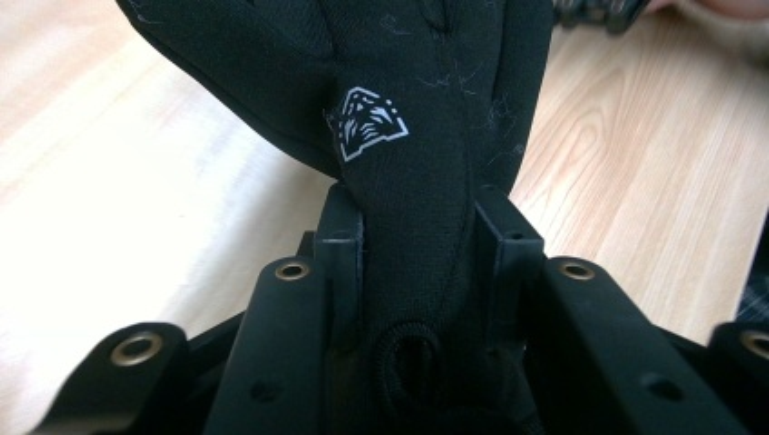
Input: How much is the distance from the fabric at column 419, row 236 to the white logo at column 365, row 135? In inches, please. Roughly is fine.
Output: Approx. 1 inch
